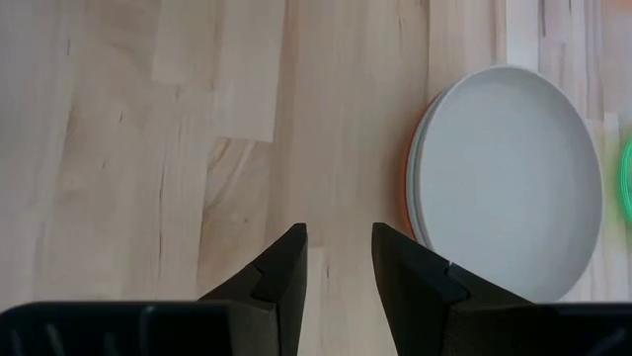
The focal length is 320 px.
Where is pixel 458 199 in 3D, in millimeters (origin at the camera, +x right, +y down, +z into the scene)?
(124, 17, 275)

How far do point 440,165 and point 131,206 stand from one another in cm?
23.8

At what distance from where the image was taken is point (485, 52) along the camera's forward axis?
1.040 feet

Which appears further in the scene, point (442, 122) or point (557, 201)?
point (557, 201)

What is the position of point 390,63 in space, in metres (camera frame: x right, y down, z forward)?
(0.068, -0.103, 0.285)

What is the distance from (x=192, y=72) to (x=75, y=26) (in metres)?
0.080

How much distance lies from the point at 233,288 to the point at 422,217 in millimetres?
181

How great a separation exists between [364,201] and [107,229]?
0.187 metres

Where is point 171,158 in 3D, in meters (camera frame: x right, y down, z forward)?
(-0.101, -0.015, 0.226)

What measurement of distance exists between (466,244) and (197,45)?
0.885 ft

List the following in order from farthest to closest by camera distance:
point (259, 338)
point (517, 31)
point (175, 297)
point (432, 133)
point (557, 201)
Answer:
point (517, 31) > point (557, 201) > point (432, 133) > point (175, 297) > point (259, 338)

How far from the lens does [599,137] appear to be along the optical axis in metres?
0.352

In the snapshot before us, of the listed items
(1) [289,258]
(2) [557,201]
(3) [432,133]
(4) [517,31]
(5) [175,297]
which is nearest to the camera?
(1) [289,258]

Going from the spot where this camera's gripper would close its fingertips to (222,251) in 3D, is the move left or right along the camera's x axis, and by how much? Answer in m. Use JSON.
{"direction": "left", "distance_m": 0.076}

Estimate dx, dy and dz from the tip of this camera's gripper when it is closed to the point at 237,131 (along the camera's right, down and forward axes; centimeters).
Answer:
(-6.8, -5.5, 13.2)

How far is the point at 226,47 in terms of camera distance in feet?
0.803

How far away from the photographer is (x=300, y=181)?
251 mm

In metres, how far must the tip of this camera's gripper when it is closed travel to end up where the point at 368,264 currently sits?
0.162

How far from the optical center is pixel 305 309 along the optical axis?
242 mm

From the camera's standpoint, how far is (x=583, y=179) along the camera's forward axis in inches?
11.45

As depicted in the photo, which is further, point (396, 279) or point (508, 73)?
point (508, 73)

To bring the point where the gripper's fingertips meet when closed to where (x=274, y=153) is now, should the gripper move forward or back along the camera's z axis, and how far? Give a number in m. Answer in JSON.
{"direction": "forward", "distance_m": 0.138}

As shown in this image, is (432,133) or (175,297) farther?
(432,133)

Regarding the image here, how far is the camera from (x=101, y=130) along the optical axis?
0.704 ft

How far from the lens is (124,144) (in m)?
0.218

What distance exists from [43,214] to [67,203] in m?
0.014

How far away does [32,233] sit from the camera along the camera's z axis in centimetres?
19.8
